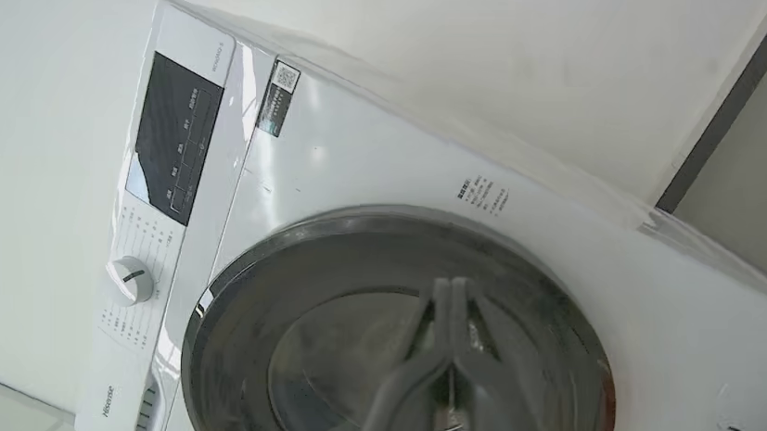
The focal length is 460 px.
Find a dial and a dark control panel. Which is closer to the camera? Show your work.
Dial: at (132, 280), depth ~ 50.6 cm
Dark control panel: at (174, 138), depth ~ 45.7 cm
Compare the depths: 45.7 < 50.6
Closer: dark control panel
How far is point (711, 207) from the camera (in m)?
0.93
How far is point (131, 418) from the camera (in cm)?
59.4
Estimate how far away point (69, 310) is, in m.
1.25
